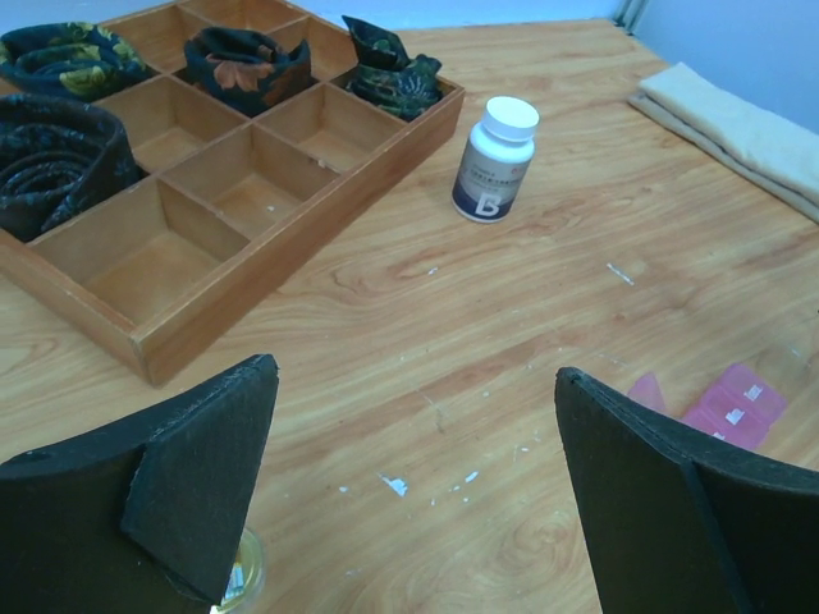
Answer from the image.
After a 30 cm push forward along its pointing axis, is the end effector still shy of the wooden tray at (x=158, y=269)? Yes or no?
no
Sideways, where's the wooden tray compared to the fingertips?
left 16.8 cm
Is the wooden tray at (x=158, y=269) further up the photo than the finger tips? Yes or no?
yes
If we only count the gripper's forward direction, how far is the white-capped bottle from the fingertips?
23.7 cm
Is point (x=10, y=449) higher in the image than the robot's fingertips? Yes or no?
no
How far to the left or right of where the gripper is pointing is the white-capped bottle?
right 5.5 cm
